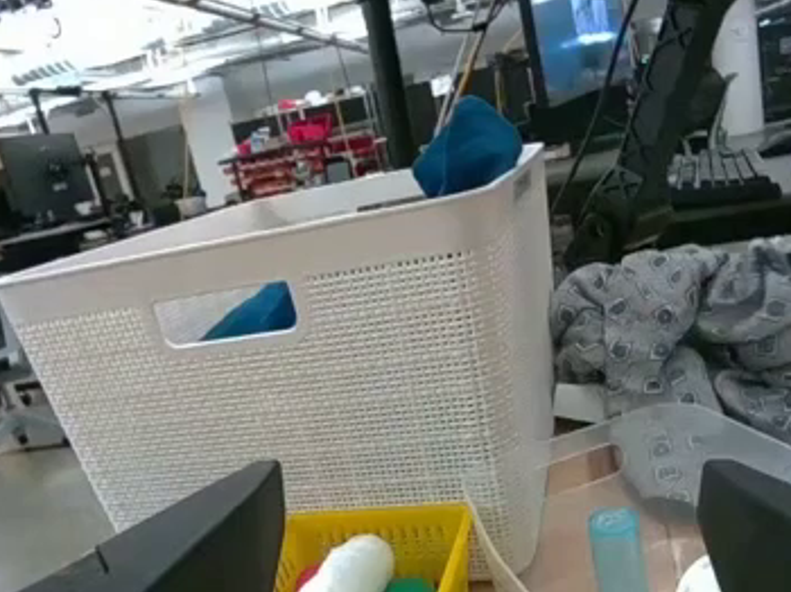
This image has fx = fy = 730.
Question: Sideways adjustment for the white basket located at [389, 396]? Answer in a sentence.
Answer: Compared with the fingertips, the white basket located at [389, 396] sits off to the side by 0.032m left.

Question: How far to the left or right of where the gripper is pointing is the yellow bin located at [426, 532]? Answer in a sentence.
Answer: Laterally, the yellow bin lies away from the gripper tips by 0.013m left.

Question: Would moving the gripper 0.6m in its pointing direction leave it still before the yellow bin? Yes or no?
Answer: no

Question: Going 0.2m along the direction the fingers point: short of the white basket located at [389, 396] still? Yes or no?
Answer: yes

